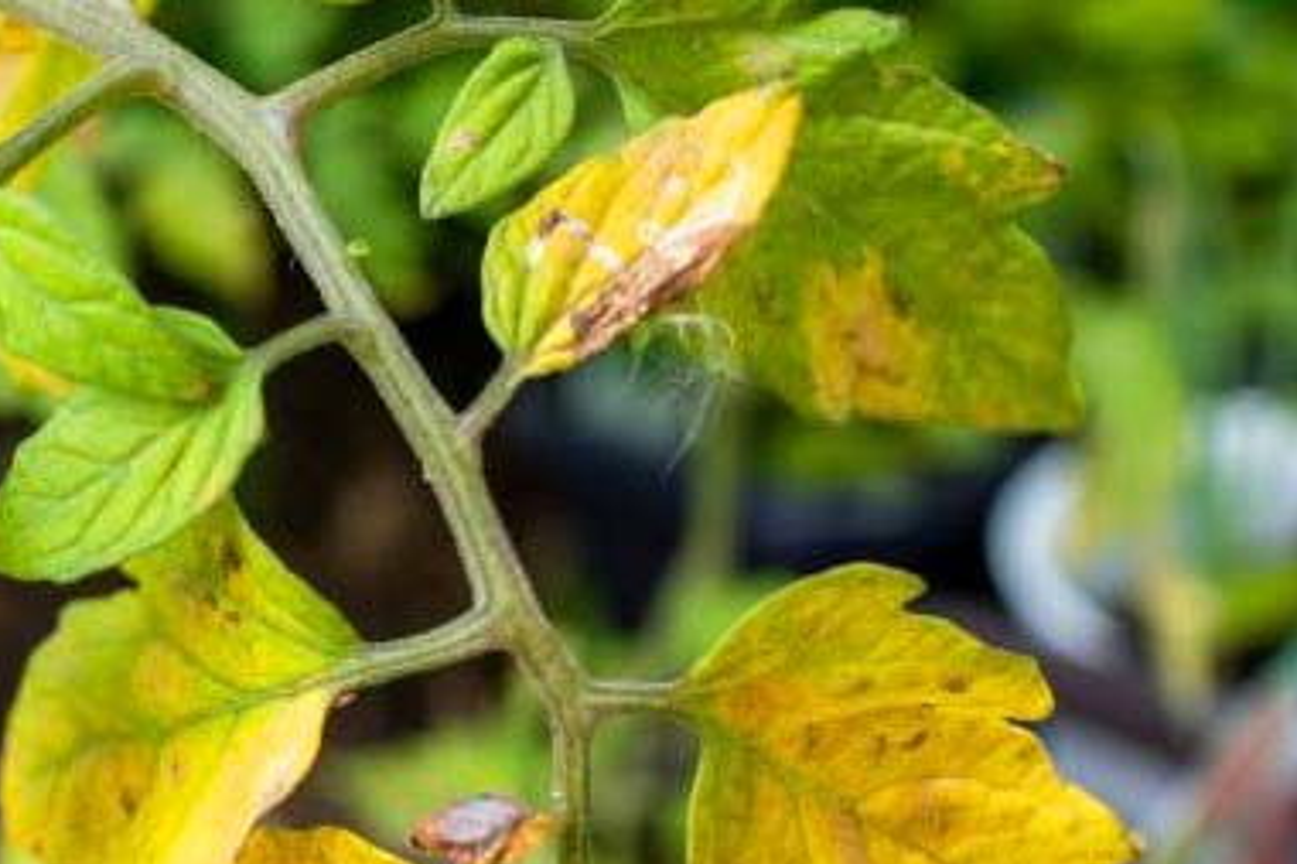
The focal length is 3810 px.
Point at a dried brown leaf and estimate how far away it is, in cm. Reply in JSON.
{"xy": [482, 834], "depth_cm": 39.7}
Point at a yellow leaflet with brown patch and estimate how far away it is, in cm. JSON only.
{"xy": [882, 793], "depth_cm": 40.3}
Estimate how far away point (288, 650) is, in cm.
41.0
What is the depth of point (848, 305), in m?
0.449
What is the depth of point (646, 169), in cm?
38.7
